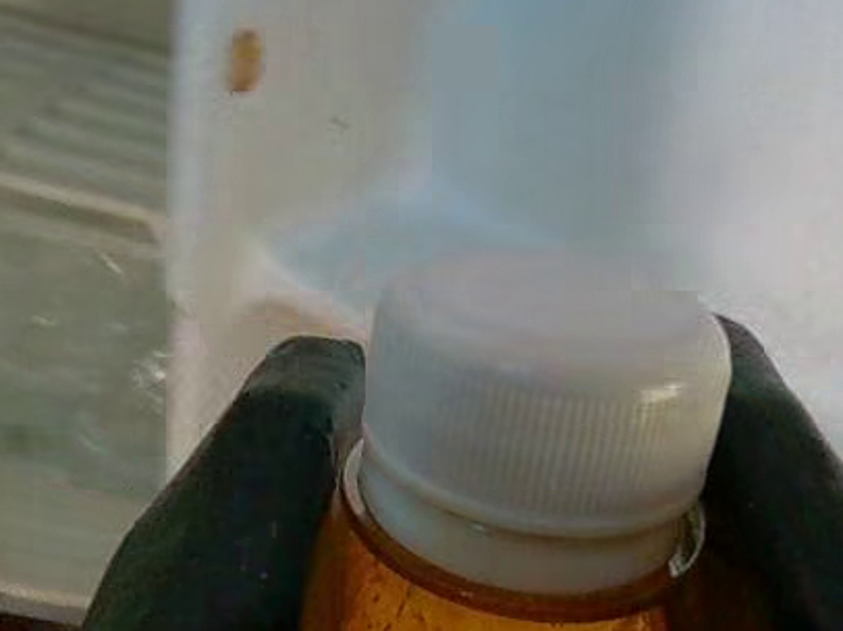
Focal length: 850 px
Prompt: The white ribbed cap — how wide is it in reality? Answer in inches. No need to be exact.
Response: 1 inch

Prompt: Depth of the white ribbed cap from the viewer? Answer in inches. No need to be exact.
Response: 2 inches

